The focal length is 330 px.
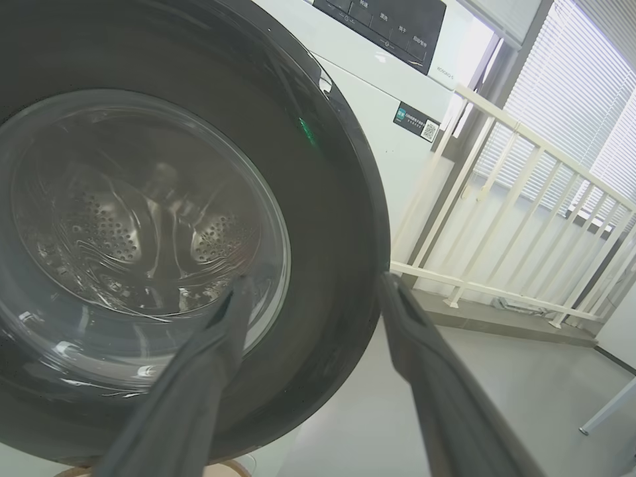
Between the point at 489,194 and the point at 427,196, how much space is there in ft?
1.053

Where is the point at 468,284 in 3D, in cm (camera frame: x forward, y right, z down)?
(178.7, 82.1, 25.2)

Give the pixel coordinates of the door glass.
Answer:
(122, 232)

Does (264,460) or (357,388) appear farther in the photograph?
(357,388)

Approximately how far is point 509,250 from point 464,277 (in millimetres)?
294

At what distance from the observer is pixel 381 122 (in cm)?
37.5

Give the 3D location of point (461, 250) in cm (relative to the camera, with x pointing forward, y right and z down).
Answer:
(171.9, 75.3, 6.2)

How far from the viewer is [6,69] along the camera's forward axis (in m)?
0.224

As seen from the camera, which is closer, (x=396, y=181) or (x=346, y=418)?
(x=396, y=181)

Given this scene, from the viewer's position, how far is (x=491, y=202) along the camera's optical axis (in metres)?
1.619

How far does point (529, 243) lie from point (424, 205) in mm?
730

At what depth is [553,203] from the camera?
1.727 metres

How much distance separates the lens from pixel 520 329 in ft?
6.189

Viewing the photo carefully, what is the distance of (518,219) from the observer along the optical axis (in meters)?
1.706

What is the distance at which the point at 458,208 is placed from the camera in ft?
5.258

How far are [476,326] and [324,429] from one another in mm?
1289

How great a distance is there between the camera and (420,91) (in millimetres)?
379

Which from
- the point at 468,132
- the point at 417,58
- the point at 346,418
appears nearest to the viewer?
the point at 417,58
